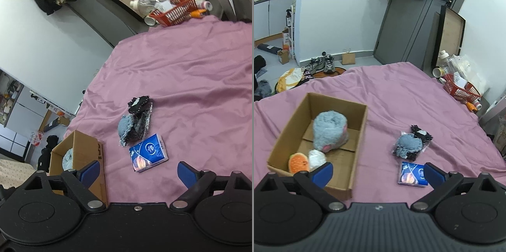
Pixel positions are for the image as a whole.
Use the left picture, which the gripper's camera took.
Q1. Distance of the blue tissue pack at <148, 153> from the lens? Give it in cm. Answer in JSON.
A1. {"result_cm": 25.9}

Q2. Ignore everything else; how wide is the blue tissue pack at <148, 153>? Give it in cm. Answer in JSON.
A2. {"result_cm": 7.0}

